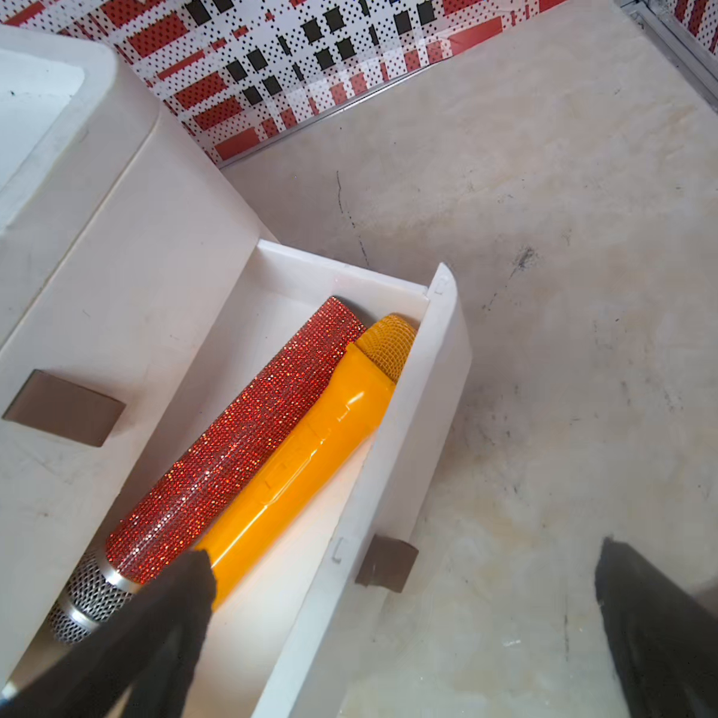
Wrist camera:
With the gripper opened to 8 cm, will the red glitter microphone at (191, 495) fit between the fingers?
yes

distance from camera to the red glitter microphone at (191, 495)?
From the lens, the red glitter microphone at (191, 495) is about 9 in away.

